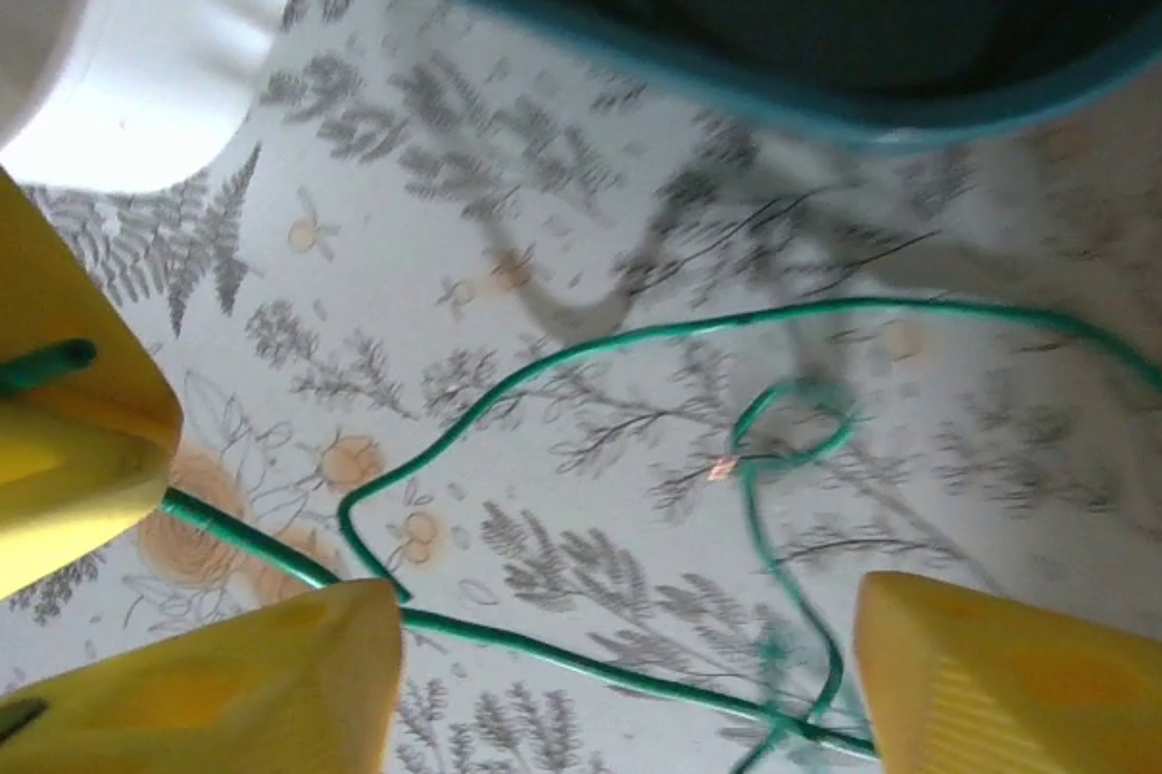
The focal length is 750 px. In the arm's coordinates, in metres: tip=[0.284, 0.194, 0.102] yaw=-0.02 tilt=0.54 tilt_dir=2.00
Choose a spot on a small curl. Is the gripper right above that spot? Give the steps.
Small curl: pixel (798, 425)
Spot straight below the gripper: (719, 492)
Offset right in the picture ≈ 0.019 m
Offset up in the picture ≈ 0.016 m
Picture right, in the arm's axes = (cos(yaw), sin(yaw)) = (cos(-0.02), sin(-0.02)) = (1.000, -0.020)
Picture up, in the arm's axes = (-sin(yaw), cos(yaw)) = (0.020, 1.000)
Move = offset right × picture right + offset up × picture up = 0.019 × (1.000, -0.020) + 0.016 × (0.020, 1.000) = (0.019, 0.016) m
Goal = tip + move = (0.284, 0.194) + (0.019, 0.016) = (0.303, 0.210) m
Distance to move = √(0.019² + 0.016²) = 0.025 m
Lined up (within 0.02 m)? 0.025 ≥ 0.02, so no
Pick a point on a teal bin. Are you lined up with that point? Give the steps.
Teal bin: pixel (846, 108)
Spot straight below the gripper: (719, 492)
Offset right in the picture ≈ 0.029 m
Offset up in the picture ≈ 0.069 m
Picture right, in the arm's axes = (cos(yaw), sin(yaw)) = (cos(-0.02), sin(-0.02)) = (1.000, -0.020)
Picture up, in the arm's axes = (-sin(yaw), cos(yaw)) = (0.020, 1.000)
Move = offset right × picture right + offset up × picture up = 0.029 × (1.000, -0.020) + 0.069 × (0.020, 1.000) = (0.030, 0.068) m
Goal = tip + move = (0.284, 0.194) + (0.030, 0.068) = (0.314, 0.262) m
Distance to move = √(0.030² + 0.068²) = 0.074 m
Lined up (within 0.02 m)? 0.074 ≥ 0.02, so no
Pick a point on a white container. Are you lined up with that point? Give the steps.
White container: pixel (135, 41)
Spot straight below the gripper: (719, 492)
Offset right in the picture ≈ -0.117 m
Offset up in the picture ≈ 0.103 m
Picture right, in the arm's axes = (cos(yaw), sin(yaw)) = (cos(-0.02), sin(-0.02)) = (1.000, -0.020)
Picture up, in the arm's axes = (-sin(yaw), cos(yaw)) = (0.020, 1.000)
Move = offset right × picture right + offset up × picture up = -0.117 × (1.000, -0.020) + 0.103 × (0.020, 1.000) = (-0.115, 0.105) m
Goal = tip + move = (0.284, 0.194) + (-0.115, 0.105) = (0.169, 0.299) m
Distance to move = √((-0.115)² + 0.105²) = 0.156 m
Lined up (within 0.02 m)? 0.156 ≥ 0.02, so no
